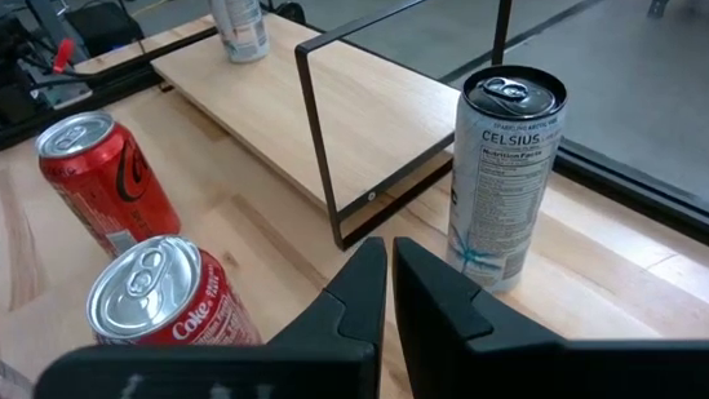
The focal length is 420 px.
The distance from the camera to the surface at <667, 25> comes out to 224cm.
From the surface at <78, 225> to the surface at <349, 298> it is 43cm.
The surface at <181, 373> appears at a camera distance of 3cm.
The surface at <75, 284> is at a depth of 36cm.
The surface at <159, 226> lies at roughly 36cm from the camera.
The estimated depth of the surface at <584, 0> from the camera is 259cm.
Along the camera's viewing axis, the surface at <78, 225> is 41cm out.
